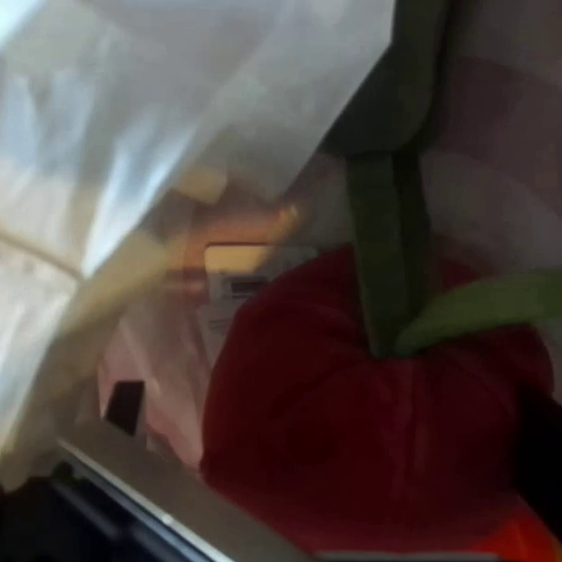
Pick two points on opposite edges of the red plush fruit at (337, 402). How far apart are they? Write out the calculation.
Physical size ≈ 7.2 cm
Opposite edges: (222, 351), (512, 480)
Size in pixels = √((512 - 222)² + (480 - 351)²) = 317 px
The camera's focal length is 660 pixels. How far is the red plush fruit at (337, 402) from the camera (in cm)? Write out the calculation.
Distance = focal length × physical size / size in pixels = 660 × 7.2 / 317 = 15.0 cm
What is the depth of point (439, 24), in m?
0.136
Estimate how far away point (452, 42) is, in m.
0.149
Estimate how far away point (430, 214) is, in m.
0.167
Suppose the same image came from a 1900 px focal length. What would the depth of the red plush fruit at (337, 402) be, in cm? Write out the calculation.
Distance = focal length × physical size / size in pixels = 1900 × 7.2 / 317 = 43.2 cm
